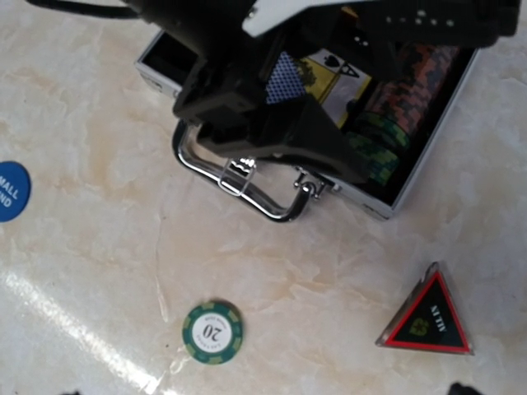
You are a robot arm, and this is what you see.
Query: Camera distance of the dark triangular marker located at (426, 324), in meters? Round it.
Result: approximately 0.26 meters
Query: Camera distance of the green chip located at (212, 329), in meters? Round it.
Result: approximately 0.27 meters
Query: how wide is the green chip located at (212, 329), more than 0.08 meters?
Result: no
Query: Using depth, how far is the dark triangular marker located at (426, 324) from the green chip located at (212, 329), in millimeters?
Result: approximately 142 millimeters
